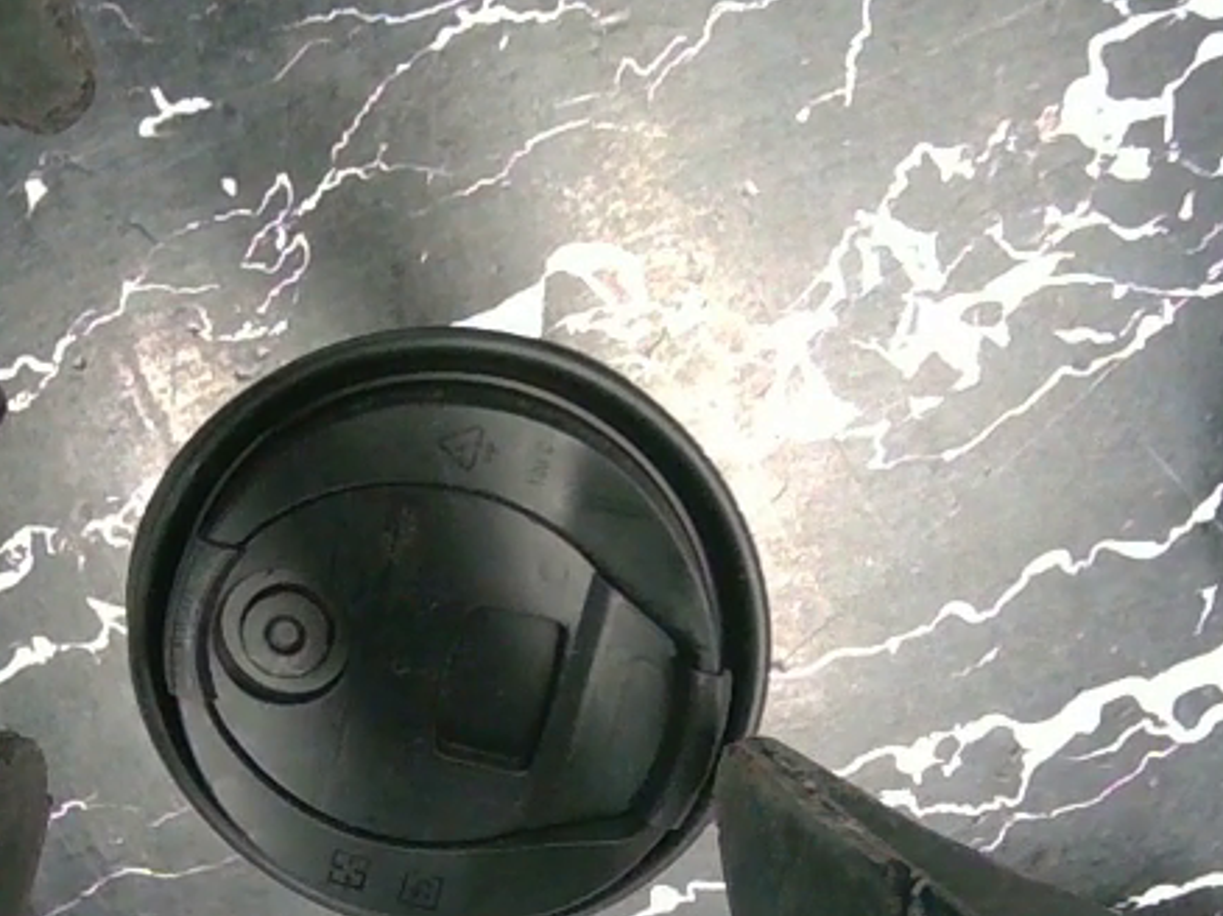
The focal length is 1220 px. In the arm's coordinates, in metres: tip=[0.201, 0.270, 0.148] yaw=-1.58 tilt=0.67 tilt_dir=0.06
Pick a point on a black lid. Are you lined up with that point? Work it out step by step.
Black lid: at (453, 621)
Where the gripper would land if lowered straight down: (379, 729)
Error right in the picture ≈ 0.010 m
Error up in the picture ≈ 0.015 m
Picture right, in the arm's axes = (cos(yaw), sin(yaw)) = (cos(-1.58), sin(-1.58)) = (-0.009, -1.000)
Picture up, in the arm's axes = (-sin(yaw), cos(yaw)) = (1.000, -0.009)
Move = error right * picture right + error up * picture up = 0.010 * (-0.009, -1.000) + 0.015 * (1.000, -0.009) = (0.015, -0.010) m
New position = tip + move = (0.201, 0.270) + (0.015, -0.010) = (0.216, 0.260) m
Distance to move = sqrt(0.015^2 + (-0.010)^2) = 0.018 m
Lined up (within 0.02 m)? 0.018 < 0.02, so yes
